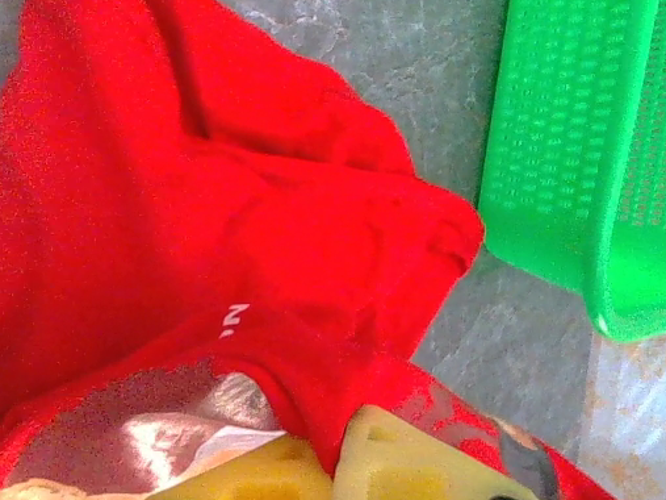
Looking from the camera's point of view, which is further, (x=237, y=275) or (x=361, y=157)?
(x=361, y=157)

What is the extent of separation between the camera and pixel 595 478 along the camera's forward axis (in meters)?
0.57

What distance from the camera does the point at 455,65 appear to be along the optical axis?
304 millimetres

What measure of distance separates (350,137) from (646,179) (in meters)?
0.34

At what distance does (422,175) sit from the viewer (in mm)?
300

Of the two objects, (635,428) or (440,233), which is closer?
(440,233)

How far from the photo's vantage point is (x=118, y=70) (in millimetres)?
160

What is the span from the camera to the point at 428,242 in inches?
10.84

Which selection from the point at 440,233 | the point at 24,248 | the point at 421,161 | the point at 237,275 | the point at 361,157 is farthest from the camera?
the point at 421,161

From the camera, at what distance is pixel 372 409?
0.09 m

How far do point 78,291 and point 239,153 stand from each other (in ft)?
0.25

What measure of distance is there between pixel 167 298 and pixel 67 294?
3.2 centimetres

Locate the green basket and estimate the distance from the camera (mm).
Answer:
[597, 128], 259 mm

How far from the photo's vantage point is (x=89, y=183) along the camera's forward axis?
16.6cm

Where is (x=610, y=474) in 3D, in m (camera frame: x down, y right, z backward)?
(0.244, 0.301, -0.561)

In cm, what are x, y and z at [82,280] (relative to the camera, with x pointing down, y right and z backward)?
(1.0, -8.4, -17.1)

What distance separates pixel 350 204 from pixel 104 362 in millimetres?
121

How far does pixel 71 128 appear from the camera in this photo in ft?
0.53
